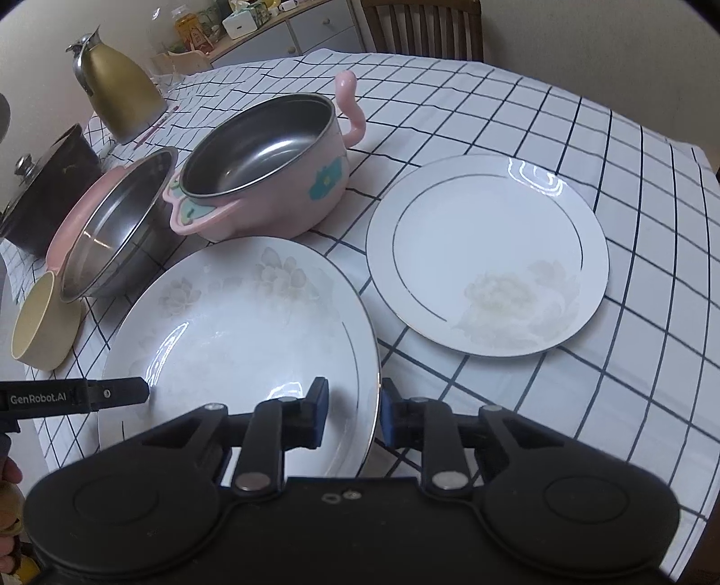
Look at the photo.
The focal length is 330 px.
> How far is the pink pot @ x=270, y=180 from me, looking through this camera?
0.176 m
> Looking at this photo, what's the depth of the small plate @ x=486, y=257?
0.195 m
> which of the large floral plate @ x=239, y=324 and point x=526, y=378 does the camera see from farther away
the large floral plate @ x=239, y=324
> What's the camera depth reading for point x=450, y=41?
0.732 m
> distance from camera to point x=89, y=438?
0.210 m
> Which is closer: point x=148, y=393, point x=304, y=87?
point x=148, y=393
